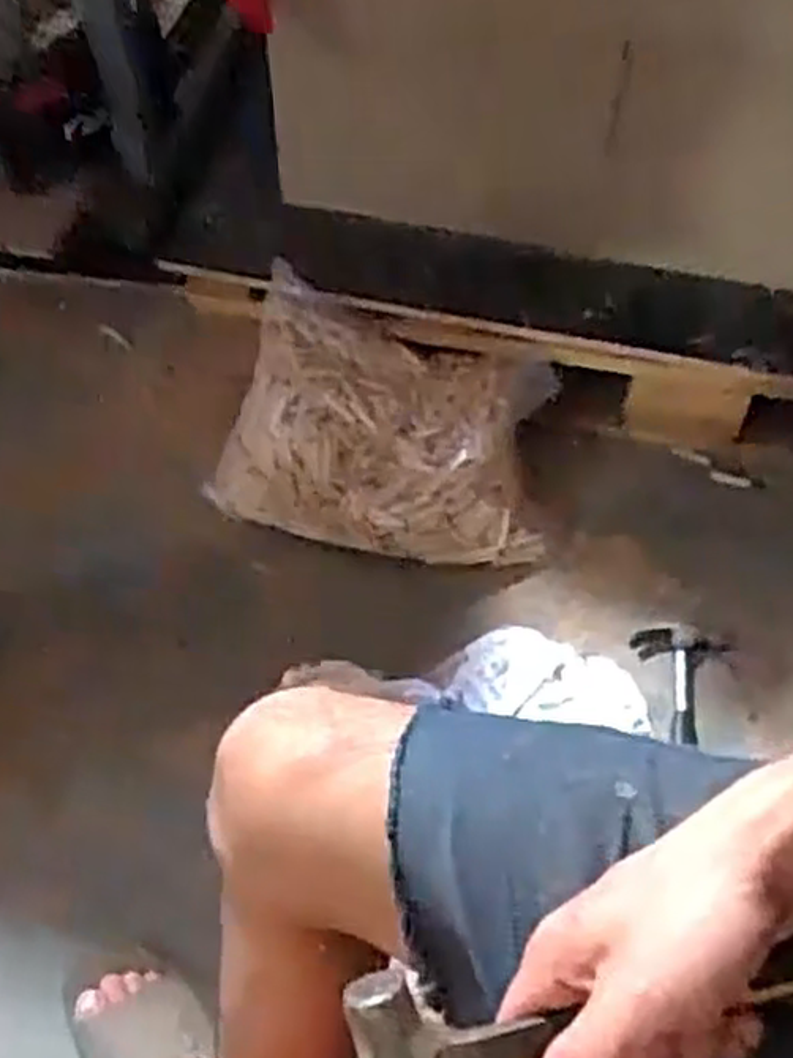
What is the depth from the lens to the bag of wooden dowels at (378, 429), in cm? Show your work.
Opposite edges: (221, 449), (544, 548)
Real size across the view ≈ 35.8 cm
Size in the image = √((544 − 221)² + (548 − 449)²) = 338 px
Focal length ≈ 1070 px
Distance from the camera = focal length × real size ÷ size in the image = 1070 × 35.8 ÷ 338 = 113.3 cm
